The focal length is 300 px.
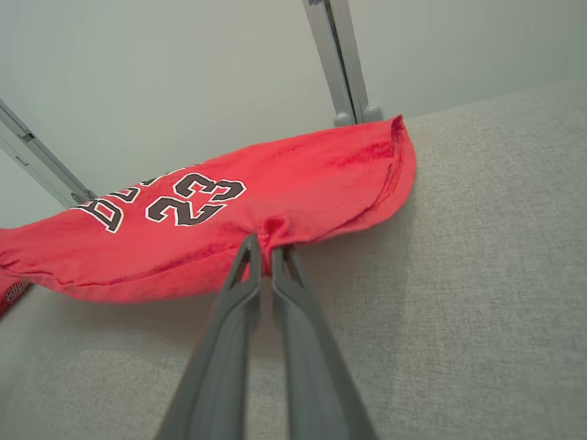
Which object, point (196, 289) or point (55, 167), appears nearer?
point (196, 289)

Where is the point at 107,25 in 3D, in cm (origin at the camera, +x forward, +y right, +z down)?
(65.0, -43.5, -46.0)

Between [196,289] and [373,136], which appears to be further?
[373,136]

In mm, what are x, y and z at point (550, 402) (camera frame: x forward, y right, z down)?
(150, 120, 85)

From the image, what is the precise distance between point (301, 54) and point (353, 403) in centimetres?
70.5

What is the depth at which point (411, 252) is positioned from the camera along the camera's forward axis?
0.23 meters

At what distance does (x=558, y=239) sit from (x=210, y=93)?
72.2cm

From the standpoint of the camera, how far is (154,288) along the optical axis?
0.19m

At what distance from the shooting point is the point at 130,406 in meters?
0.21

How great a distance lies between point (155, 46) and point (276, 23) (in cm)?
29.6

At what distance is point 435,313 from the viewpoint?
19.4 centimetres

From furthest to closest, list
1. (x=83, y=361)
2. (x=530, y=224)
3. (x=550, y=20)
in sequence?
(x=550, y=20) → (x=83, y=361) → (x=530, y=224)

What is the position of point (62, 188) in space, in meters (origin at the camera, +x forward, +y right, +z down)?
(0.965, -0.811, -0.111)

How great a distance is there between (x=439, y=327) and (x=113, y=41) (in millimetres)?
868

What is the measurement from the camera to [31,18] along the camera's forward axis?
65.2 centimetres

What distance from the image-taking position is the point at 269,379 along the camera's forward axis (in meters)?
0.20

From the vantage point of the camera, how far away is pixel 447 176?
274 millimetres

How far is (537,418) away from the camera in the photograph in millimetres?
147

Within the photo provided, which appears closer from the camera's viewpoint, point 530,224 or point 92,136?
point 530,224

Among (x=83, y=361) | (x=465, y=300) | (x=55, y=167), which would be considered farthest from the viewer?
(x=55, y=167)

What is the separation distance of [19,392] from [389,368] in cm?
35.4

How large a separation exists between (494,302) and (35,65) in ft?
3.61

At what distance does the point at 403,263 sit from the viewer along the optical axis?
0.22 meters
